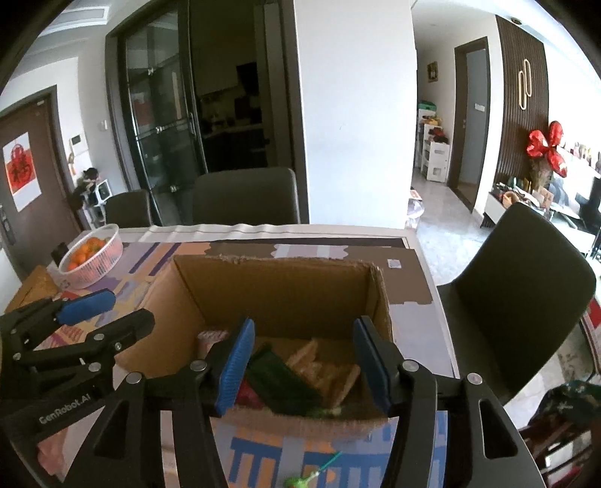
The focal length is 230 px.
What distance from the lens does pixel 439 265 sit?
149.8cm

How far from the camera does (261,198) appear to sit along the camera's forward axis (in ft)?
2.22

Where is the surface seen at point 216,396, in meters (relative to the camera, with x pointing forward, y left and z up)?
(0.062, 0.028, -0.045)

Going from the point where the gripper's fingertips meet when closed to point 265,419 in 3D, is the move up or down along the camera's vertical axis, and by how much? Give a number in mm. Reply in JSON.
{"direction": "down", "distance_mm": 65}

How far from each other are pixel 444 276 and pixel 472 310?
983 millimetres

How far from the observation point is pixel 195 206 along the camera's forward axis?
2.354 feet

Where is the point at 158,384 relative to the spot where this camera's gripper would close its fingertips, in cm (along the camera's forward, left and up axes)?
(-6.7, 5.4, -0.9)

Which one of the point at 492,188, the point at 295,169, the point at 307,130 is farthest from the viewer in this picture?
the point at 492,188

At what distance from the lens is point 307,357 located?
0.816 feet

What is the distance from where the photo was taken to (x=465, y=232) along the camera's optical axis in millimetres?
1824

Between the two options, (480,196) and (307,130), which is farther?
(480,196)

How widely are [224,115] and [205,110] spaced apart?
14.05 inches

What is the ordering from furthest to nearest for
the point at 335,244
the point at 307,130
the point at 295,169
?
the point at 295,169 > the point at 307,130 > the point at 335,244

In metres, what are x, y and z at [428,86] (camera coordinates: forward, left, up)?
(2.699, -2.120, 2.945)

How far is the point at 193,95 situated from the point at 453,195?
3.06 m

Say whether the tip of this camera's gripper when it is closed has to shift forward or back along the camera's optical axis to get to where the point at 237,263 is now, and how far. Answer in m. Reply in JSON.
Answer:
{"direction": "forward", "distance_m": 0.106}

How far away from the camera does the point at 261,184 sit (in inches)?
26.36

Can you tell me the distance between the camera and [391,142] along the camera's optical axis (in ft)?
3.44

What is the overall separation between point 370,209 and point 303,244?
3.059 feet

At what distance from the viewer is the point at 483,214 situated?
1826 millimetres

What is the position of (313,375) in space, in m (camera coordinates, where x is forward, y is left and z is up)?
(0.232, -0.011, -0.129)

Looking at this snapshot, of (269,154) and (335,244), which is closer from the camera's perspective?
(335,244)

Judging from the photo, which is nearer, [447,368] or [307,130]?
[447,368]

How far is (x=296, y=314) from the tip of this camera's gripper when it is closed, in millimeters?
147

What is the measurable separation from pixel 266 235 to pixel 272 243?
4.1cm

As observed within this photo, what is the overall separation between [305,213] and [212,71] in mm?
2959

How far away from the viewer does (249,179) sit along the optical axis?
67.3 centimetres
